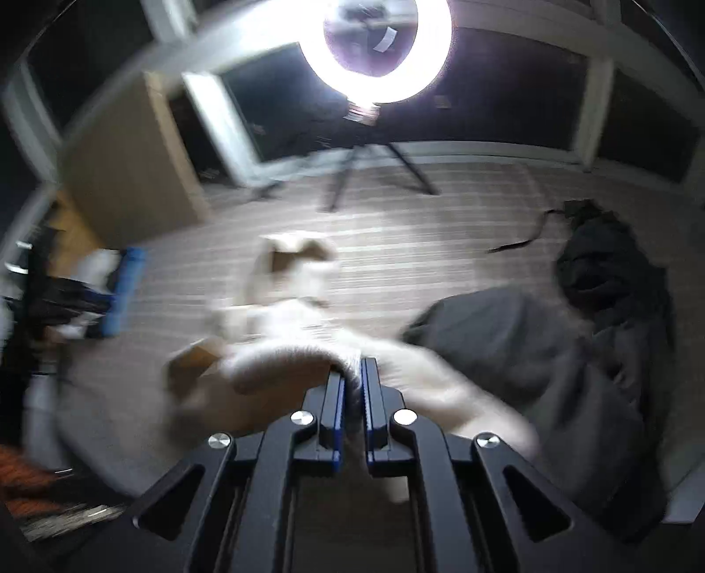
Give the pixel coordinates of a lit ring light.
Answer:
(379, 49)

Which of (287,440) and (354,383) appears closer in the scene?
(287,440)

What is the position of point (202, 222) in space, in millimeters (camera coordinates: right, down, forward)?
(-374, -169, 576)

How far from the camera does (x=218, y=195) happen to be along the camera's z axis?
0.63 m

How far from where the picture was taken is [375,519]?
0.21 meters

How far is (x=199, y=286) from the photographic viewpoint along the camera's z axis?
1.489 ft

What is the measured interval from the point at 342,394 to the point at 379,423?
0.069ft

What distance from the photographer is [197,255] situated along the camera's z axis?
0.51 m

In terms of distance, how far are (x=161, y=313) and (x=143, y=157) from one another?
1.227ft

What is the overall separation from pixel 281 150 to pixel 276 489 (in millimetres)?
668

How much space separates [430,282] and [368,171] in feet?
1.04

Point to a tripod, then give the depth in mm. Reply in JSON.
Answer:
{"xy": [339, 189], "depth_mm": 528}

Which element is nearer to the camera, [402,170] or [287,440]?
[287,440]

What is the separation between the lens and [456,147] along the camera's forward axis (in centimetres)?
55.0

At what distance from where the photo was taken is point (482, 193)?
45.2cm

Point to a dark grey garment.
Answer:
[529, 344]

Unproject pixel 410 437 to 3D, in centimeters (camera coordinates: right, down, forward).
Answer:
(1.6, 4.2, 6.8)

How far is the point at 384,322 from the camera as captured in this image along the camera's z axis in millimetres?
346

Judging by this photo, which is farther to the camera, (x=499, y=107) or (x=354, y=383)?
(x=499, y=107)

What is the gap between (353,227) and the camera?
455 millimetres
